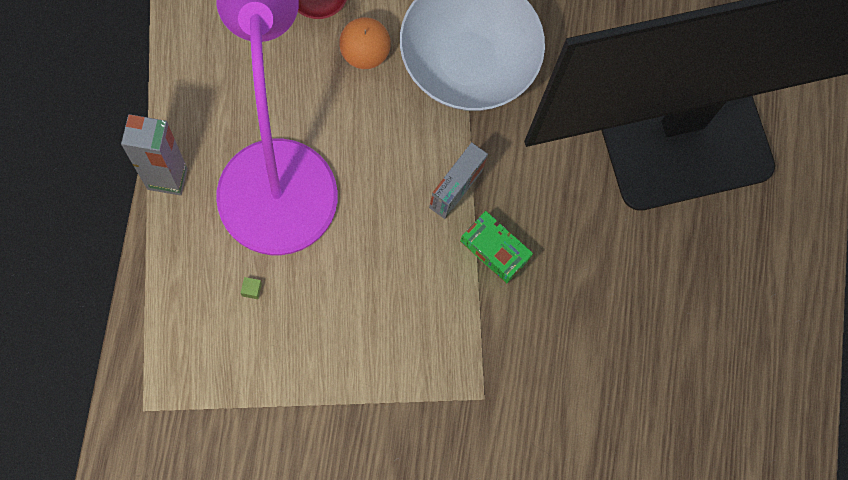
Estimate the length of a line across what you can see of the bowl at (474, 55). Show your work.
Physical span ≈ 19.1 cm
Edges: (402, 55), (543, 55)
Span in the image = 543 − 402 = 141 px
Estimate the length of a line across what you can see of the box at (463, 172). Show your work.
Physical span ≈ 10.4 cm
Edges: (434, 211), (481, 149)
Span in the image = √((481 − 434)² + (211 − 149)²) = 78 px
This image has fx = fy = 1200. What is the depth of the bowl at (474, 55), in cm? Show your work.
Distance = focal length × physical span ÷ span in the image = 1200 × 19.1 ÷ 141 = 162.6 cm
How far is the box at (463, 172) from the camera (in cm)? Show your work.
Distance = focal length × physical span ÷ span in the image = 1200 × 10.4 ÷ 78 = 160.0 cm
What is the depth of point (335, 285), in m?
1.58
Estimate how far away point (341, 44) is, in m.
1.62
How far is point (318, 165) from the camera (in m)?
1.60
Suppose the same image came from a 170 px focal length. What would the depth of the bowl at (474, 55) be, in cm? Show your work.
Distance = focal length × physical span ÷ span in the image = 170 × 19.1 ÷ 141 = 23.0 cm
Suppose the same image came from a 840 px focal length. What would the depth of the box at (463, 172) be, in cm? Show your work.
Distance = focal length × physical span ÷ span in the image = 840 × 10.4 ÷ 78 = 112.0 cm
